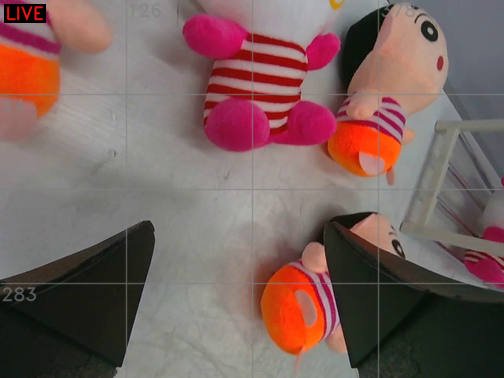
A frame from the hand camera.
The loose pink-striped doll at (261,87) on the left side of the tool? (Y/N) N.
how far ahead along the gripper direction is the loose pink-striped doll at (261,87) 4.4 inches.
